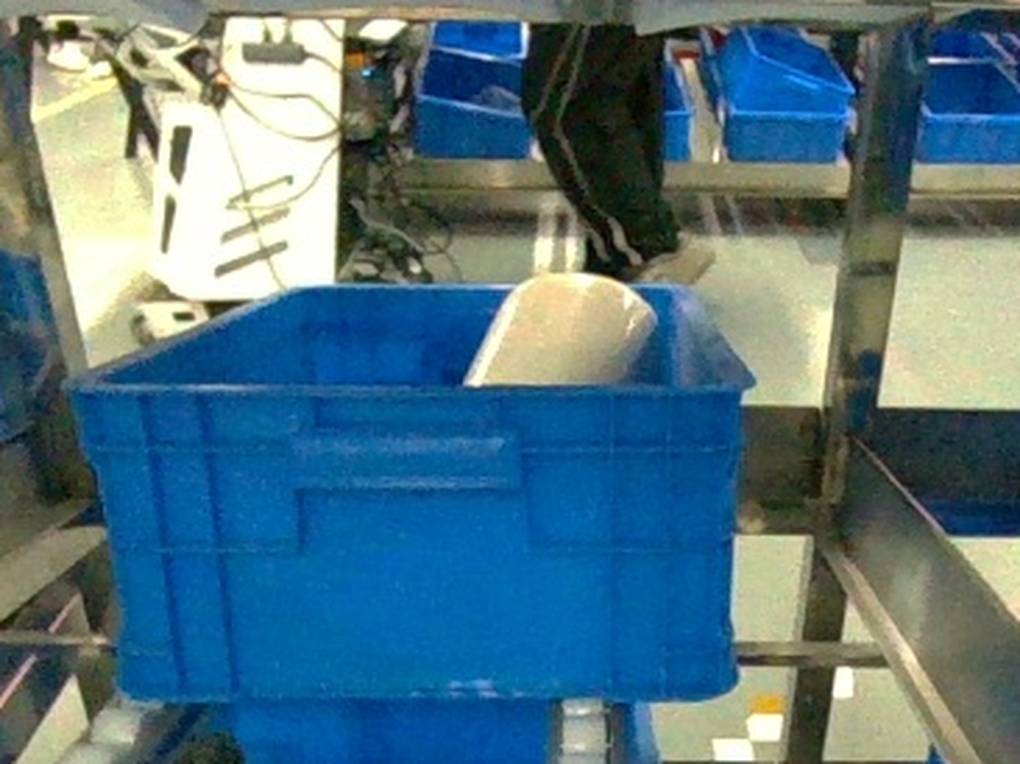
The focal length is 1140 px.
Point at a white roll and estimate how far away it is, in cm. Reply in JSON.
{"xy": [572, 327], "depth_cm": 80.9}
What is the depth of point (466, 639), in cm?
55.7
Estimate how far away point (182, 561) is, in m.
0.539
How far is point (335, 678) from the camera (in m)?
0.564
